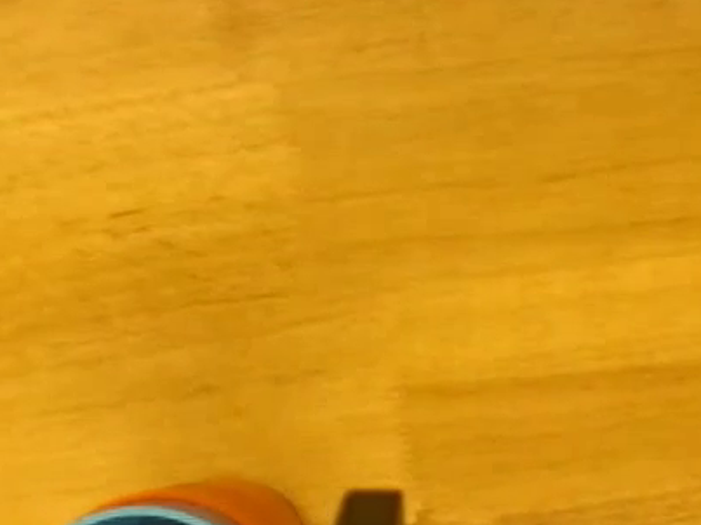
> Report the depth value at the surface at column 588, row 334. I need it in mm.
The z-distance from the camera to the surface at column 588, row 334 is 433 millimetres.
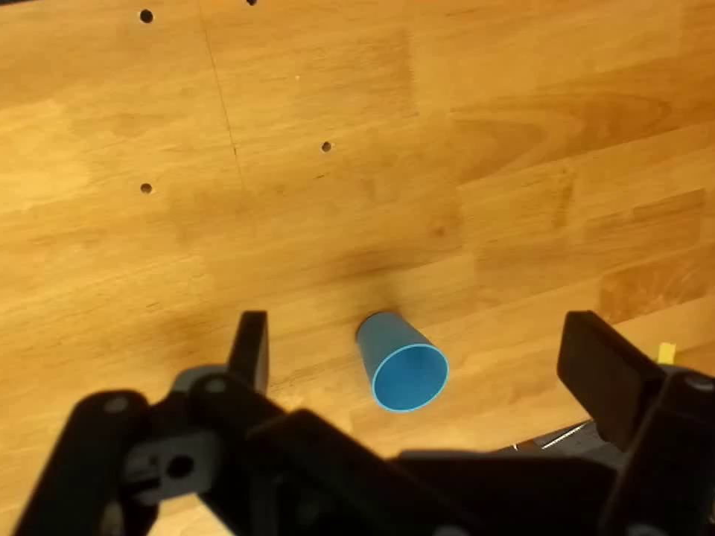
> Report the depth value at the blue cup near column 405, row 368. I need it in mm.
The z-distance from the camera to the blue cup near column 405, row 368 is 567 millimetres.
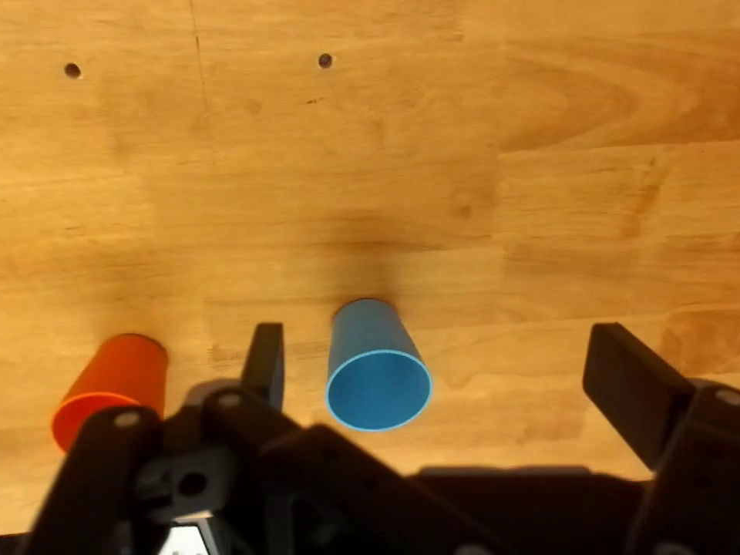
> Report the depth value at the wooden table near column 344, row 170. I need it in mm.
The z-distance from the camera to the wooden table near column 344, row 170 is 406 millimetres.
